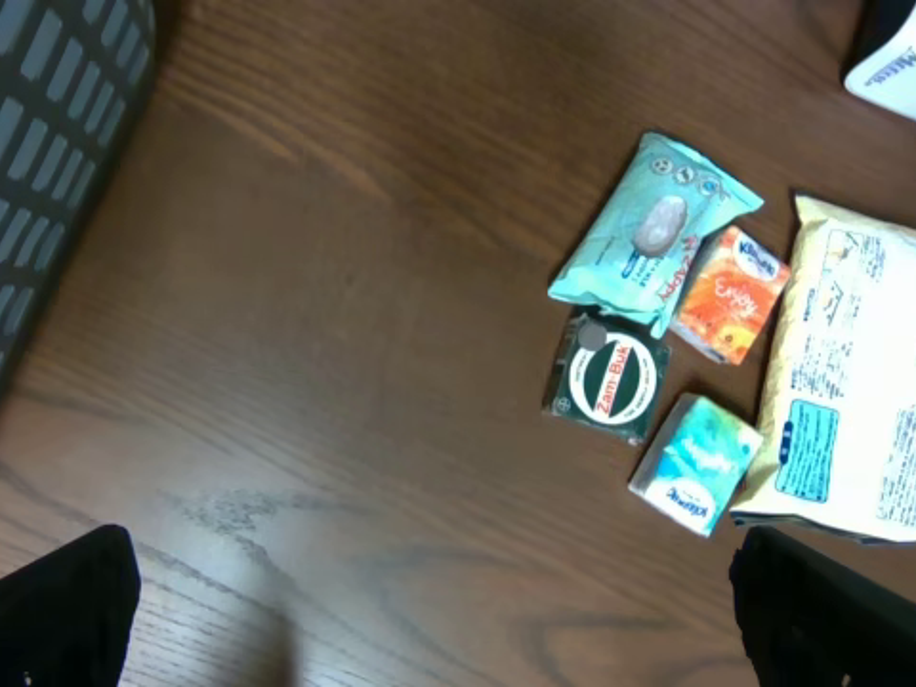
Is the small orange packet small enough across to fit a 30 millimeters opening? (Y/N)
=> N
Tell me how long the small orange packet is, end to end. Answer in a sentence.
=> The longest visible dimension of the small orange packet is 75 millimeters.
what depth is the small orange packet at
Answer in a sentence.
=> In camera coordinates, the small orange packet has a depth of 380 millimeters.
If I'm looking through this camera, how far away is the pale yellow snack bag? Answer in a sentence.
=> The distance from the camera to the pale yellow snack bag is 382 millimeters.
